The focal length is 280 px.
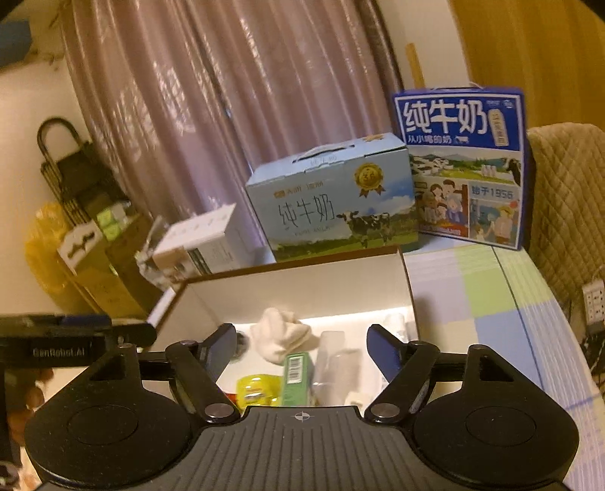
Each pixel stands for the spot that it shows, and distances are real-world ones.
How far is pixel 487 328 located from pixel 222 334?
364mm

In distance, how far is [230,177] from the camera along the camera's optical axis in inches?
59.34

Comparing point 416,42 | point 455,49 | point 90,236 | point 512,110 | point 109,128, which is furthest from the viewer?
point 109,128

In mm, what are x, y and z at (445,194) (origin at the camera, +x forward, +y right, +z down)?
(455, 257, -121)

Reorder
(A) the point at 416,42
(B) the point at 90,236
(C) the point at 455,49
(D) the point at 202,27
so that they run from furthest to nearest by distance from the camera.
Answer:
(B) the point at 90,236 > (D) the point at 202,27 > (A) the point at 416,42 > (C) the point at 455,49

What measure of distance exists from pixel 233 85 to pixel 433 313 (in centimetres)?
134.4

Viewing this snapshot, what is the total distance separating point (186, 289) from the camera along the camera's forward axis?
0.44m

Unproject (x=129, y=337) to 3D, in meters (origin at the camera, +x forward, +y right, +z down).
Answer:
(0.175, -0.127, 0.056)

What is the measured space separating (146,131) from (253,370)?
159.3 cm

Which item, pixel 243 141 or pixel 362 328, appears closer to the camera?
pixel 362 328

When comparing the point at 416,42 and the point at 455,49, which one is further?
the point at 416,42

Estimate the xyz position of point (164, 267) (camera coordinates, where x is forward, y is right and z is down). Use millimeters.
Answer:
(550, -292, 11)

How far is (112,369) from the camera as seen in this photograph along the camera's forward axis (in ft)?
0.23

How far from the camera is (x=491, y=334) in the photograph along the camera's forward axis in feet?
1.03

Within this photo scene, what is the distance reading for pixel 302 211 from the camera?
0.47 meters

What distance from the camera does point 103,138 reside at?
57.19 inches

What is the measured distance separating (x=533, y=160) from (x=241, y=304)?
1.992 ft

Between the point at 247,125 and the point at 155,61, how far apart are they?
2.277 ft

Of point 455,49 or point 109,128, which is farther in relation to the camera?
point 109,128

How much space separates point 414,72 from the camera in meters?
0.69

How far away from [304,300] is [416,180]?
0.981 feet

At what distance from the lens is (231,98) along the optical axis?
47.43 inches

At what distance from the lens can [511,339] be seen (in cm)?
29.5
